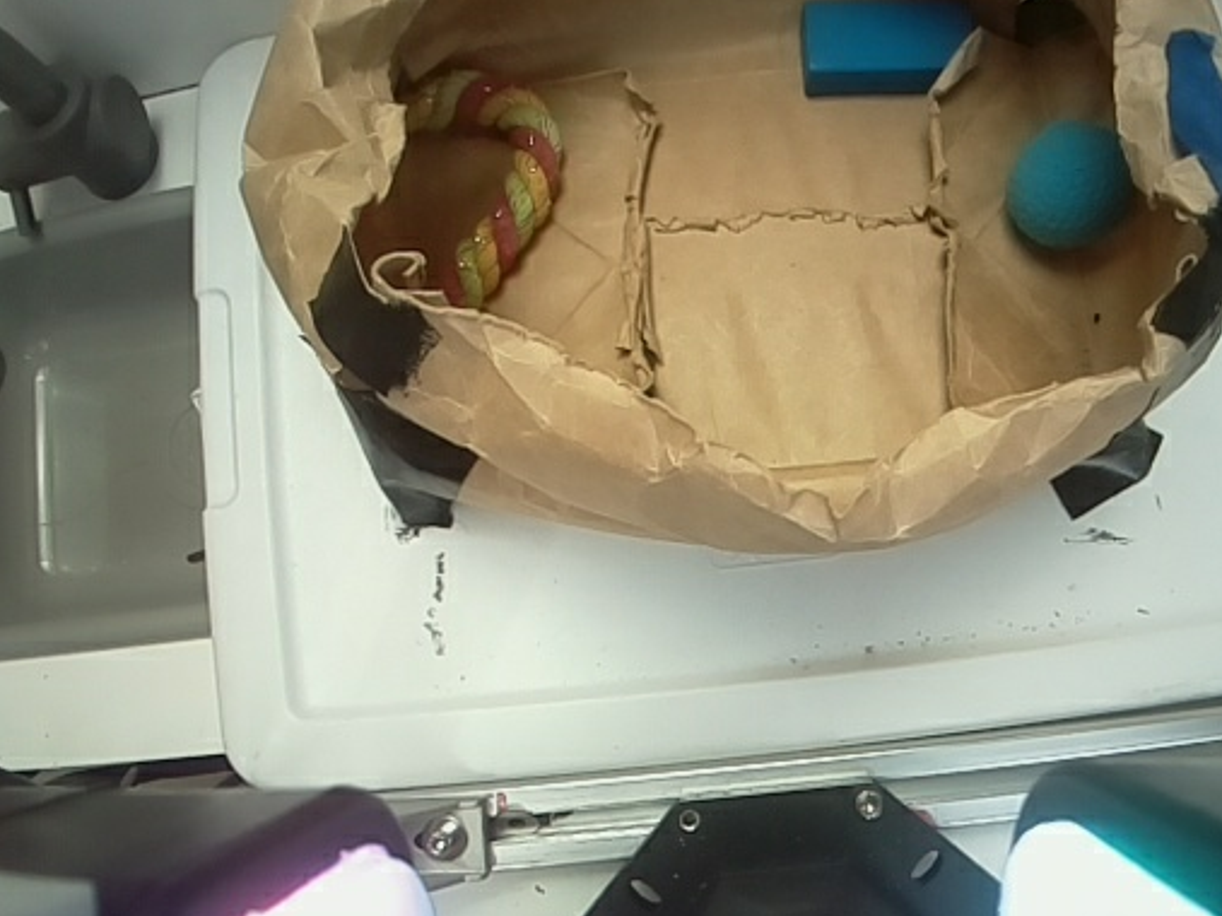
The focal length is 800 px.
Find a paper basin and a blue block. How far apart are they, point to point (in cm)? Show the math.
Paper basin: at (680, 485), depth ≈ 16.2 cm
Blue block: at (885, 47), depth ≈ 27.9 cm
Difference in the image plane ≈ 18.5 cm
Depth difference = 27.9 - 16.2 = 11.7 cm
Total distance = √(difference in the image plane² + depth difference²) = √(18.5² + 11.7²) = 21.9 cm
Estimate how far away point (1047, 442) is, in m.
0.168
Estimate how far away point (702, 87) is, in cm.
28.9
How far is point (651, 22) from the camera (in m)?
0.284
